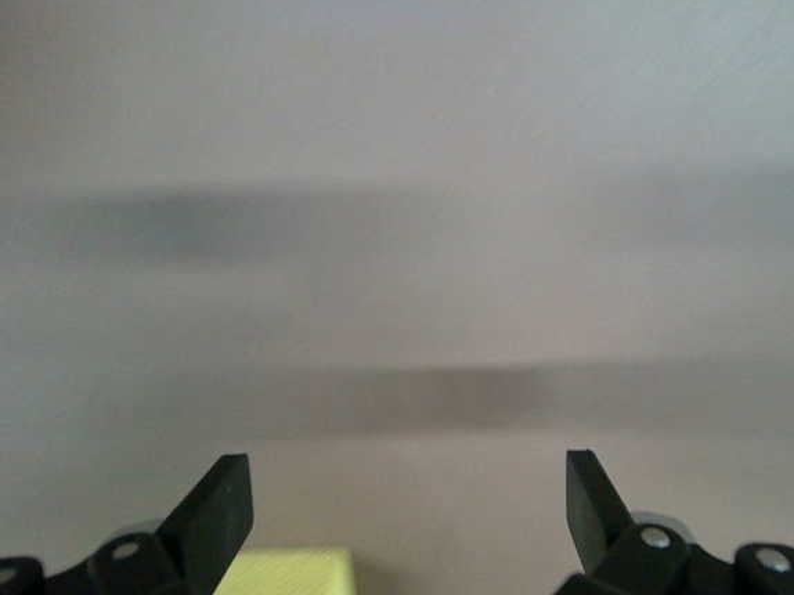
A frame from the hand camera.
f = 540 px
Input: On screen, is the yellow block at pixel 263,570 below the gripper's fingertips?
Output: Yes.
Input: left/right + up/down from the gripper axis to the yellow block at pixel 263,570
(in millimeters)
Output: Move the gripper 79 millimeters left and 102 millimeters down.
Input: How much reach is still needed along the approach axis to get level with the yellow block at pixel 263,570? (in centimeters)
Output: The yellow block at pixel 263,570 is 8.8 centimeters ahead.
